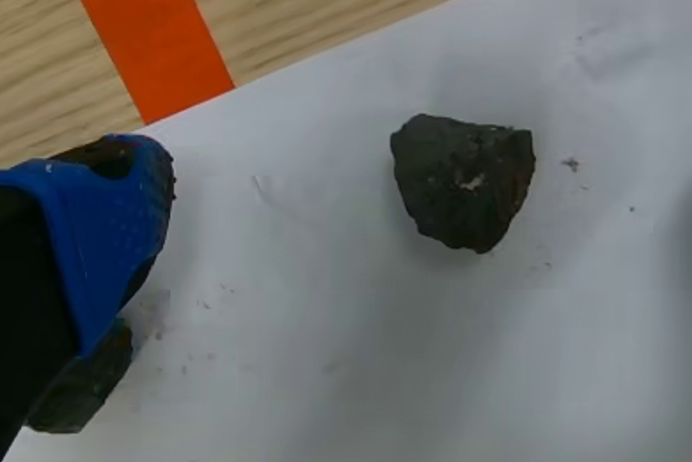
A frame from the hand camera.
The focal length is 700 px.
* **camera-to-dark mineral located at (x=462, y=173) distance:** 125 mm.
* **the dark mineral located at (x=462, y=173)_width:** 26 mm.
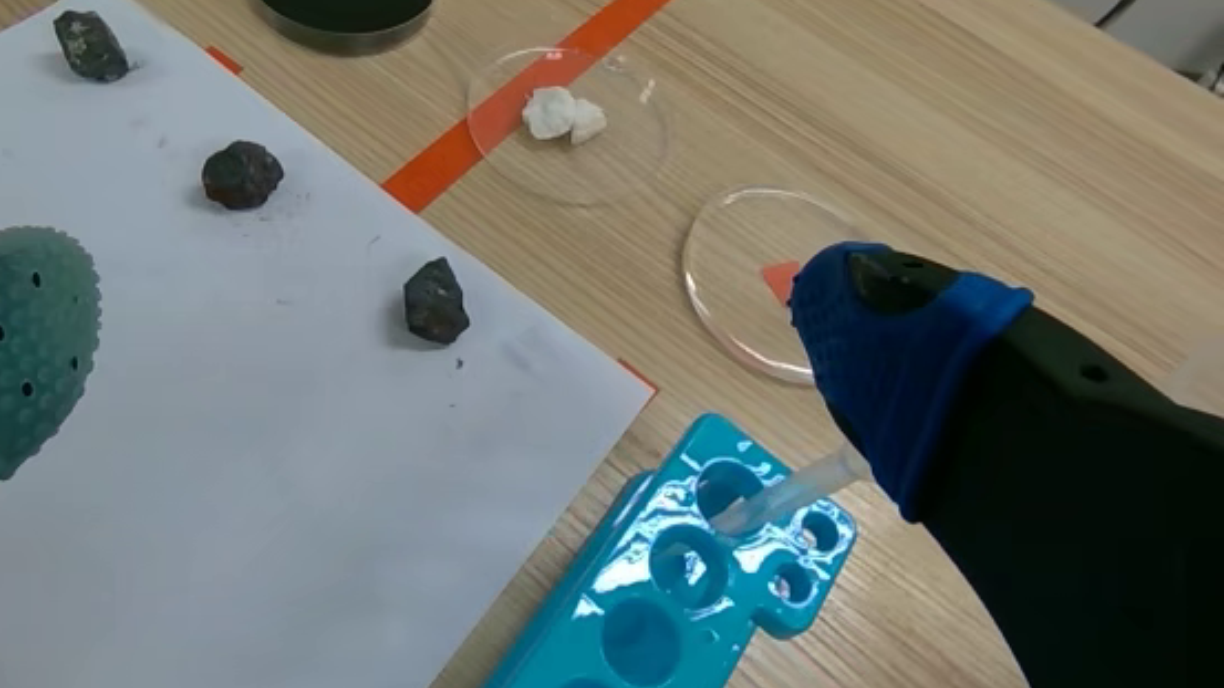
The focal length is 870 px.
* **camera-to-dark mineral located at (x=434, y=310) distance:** 302 mm.
